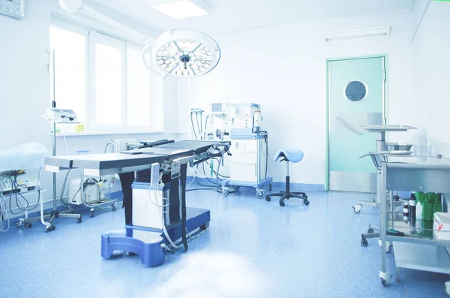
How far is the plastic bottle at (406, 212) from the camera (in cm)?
261.9
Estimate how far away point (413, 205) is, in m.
2.590
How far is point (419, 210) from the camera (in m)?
2.613
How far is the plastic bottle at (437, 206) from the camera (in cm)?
256.4
